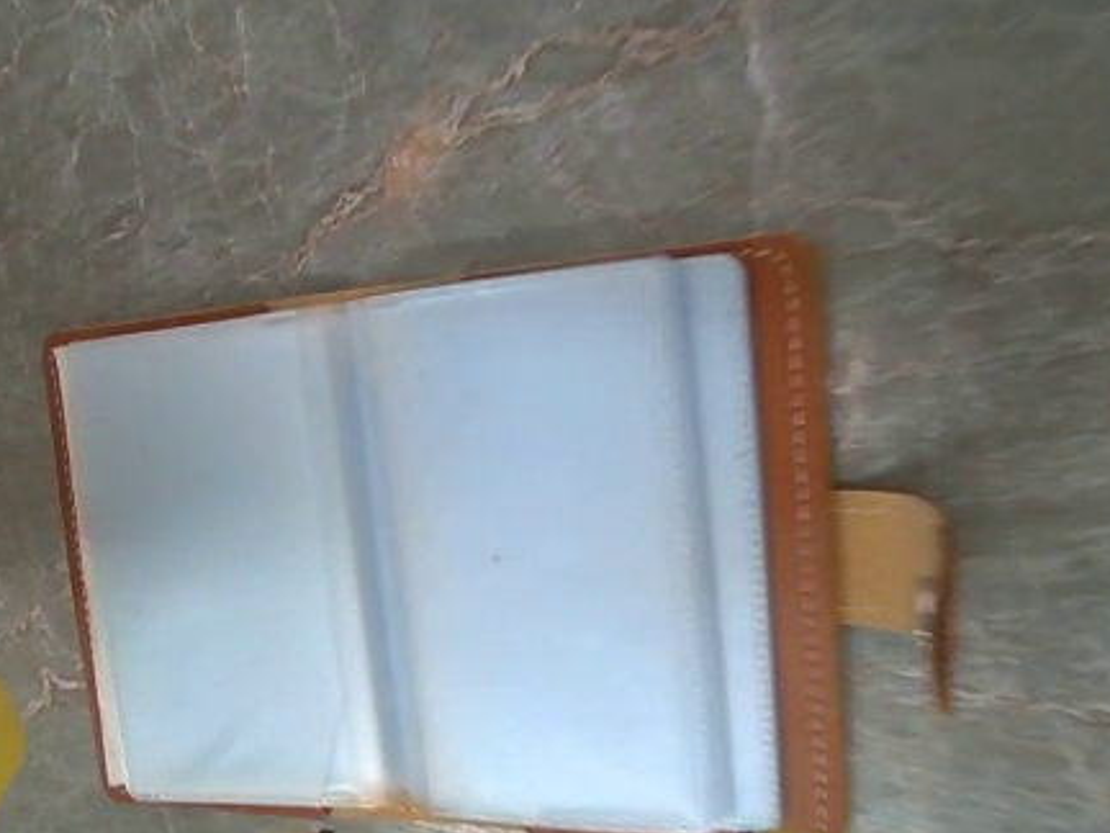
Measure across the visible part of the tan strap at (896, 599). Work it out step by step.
True size: about 1.6 cm
Edge pixels: (841, 599), (949, 599)
Size in pixels = 949 - 841 = 108 px
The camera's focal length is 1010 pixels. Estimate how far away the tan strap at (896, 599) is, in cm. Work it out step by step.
Distance = focal length * true size / size in pixels = 1010 * 1.6 / 108 = 15.0 cm
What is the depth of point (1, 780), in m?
0.157
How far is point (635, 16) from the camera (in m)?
0.161
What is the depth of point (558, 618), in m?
0.174
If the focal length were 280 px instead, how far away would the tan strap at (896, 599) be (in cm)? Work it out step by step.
Distance = focal length * true size / size in pixels = 280 * 1.6 / 108 = 4.1 cm
